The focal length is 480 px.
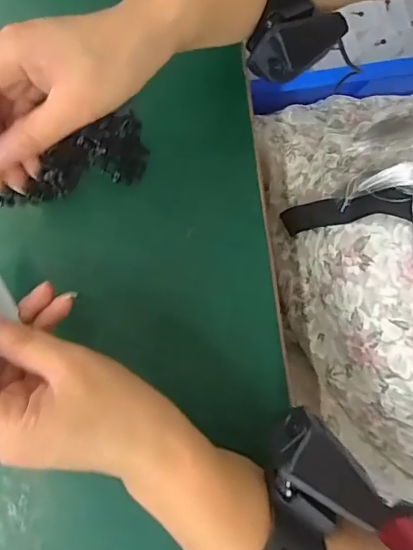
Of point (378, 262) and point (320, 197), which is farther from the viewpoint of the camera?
point (320, 197)

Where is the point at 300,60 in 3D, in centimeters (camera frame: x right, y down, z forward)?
(5.6, -12.8, 27.8)

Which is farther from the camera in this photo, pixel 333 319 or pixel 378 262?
pixel 333 319

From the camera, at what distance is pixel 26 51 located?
202mm

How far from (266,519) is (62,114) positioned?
0.723 feet

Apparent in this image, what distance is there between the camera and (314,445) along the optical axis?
27.4 cm

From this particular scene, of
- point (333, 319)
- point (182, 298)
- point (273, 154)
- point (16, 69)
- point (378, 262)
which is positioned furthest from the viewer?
point (273, 154)

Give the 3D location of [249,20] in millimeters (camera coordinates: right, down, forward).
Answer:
(27, -155, 276)

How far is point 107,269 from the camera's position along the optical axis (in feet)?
1.070

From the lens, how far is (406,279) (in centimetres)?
35.8

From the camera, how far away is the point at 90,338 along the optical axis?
1.036 feet

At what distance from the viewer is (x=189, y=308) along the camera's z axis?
0.334 meters

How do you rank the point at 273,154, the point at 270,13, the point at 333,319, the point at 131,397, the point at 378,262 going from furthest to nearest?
1. the point at 273,154
2. the point at 333,319
3. the point at 378,262
4. the point at 270,13
5. the point at 131,397

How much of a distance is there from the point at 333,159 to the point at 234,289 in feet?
0.559

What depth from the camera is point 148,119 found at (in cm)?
33.4

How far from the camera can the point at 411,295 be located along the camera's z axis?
0.358 m

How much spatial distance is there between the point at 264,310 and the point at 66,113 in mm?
183

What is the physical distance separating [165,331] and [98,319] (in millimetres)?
44

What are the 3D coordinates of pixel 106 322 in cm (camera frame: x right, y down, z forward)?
(-6.7, 2.9, 32.1)

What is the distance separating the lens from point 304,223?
16.83 inches

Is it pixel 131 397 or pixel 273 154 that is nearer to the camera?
pixel 131 397

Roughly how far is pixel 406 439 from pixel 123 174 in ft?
0.957

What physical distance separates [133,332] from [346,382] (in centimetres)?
18.5
